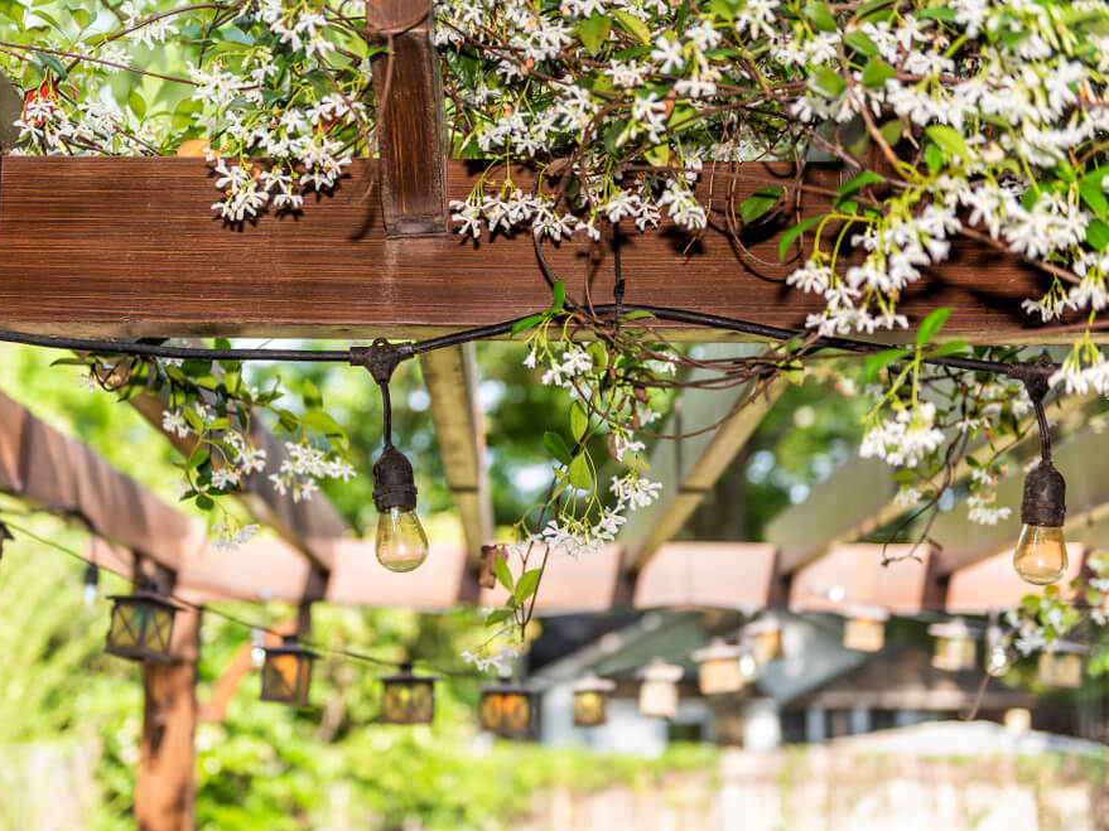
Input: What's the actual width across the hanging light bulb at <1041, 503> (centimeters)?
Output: ~3.8 cm
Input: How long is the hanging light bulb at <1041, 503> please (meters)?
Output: ~0.212 m
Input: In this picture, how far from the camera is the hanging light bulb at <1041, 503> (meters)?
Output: ~1.617 m
